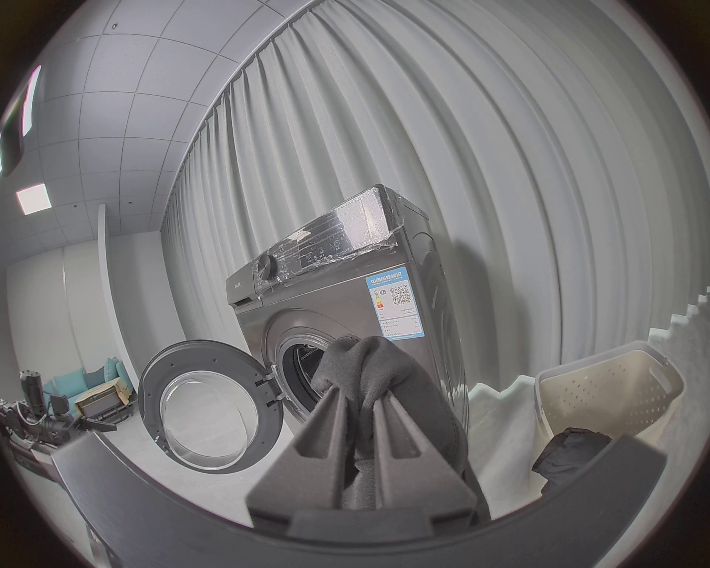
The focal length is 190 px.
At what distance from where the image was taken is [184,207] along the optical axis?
1.93 metres

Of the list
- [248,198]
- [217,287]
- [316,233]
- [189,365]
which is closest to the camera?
[316,233]

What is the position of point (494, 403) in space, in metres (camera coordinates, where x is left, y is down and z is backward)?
(-0.615, 0.536, -0.650)

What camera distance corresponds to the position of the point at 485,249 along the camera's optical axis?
62.9cm

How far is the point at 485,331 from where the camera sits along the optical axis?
0.71 m

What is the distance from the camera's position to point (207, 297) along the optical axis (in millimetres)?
1847

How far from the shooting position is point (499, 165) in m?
0.56

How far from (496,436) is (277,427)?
0.78 meters

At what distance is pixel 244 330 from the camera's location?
57.0 centimetres

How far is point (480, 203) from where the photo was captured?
0.63m

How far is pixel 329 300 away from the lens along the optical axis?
349 mm

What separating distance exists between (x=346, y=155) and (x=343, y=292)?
2.478 feet

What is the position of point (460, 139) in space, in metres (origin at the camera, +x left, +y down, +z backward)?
(-0.425, -0.583, -0.612)

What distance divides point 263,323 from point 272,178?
1.01m

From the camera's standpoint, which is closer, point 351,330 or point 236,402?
point 351,330

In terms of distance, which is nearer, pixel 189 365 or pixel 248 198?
pixel 189 365

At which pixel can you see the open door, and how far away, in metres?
[211, 415], 0.413 metres

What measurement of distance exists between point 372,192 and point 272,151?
121.5 centimetres
